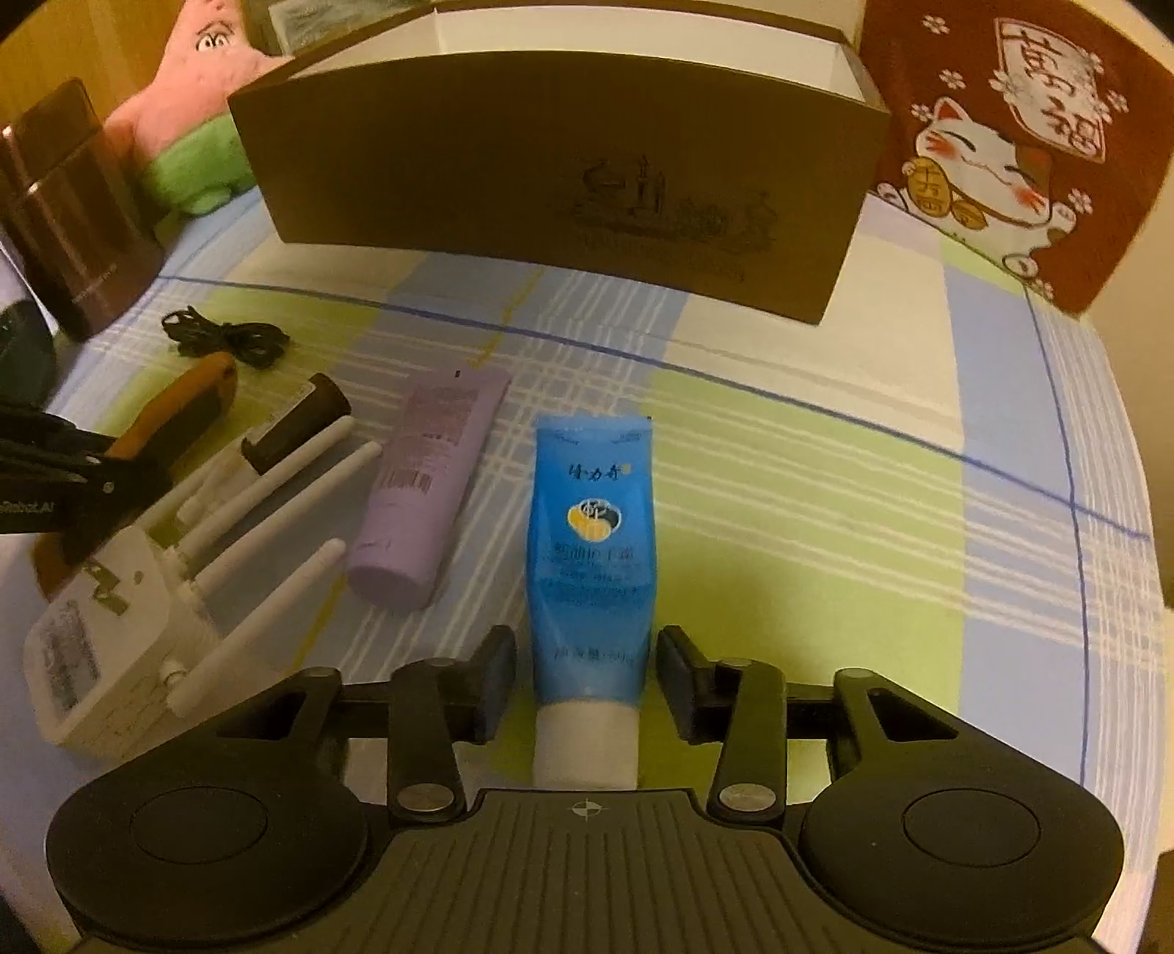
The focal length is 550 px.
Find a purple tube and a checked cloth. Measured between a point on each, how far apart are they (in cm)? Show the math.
Purple tube: pixel (430, 470), depth: about 17.9 cm
Checked cloth: pixel (808, 514), depth: about 19.4 cm
Difference across the image: about 13.7 cm
Depth difference = 19.4 - 17.9 = 1.5 cm
Straight-line distance = sqrt(difference across the image^2 + depth difference^2) = sqrt(13.7^2 + 1.5^2) = 13.8 cm
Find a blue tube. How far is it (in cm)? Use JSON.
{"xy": [591, 558], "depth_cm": 13.5}
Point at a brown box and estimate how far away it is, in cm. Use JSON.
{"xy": [558, 177], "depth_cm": 21.7}
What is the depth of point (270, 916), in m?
0.03
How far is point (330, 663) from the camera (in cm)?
16.7
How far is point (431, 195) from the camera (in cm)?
24.4
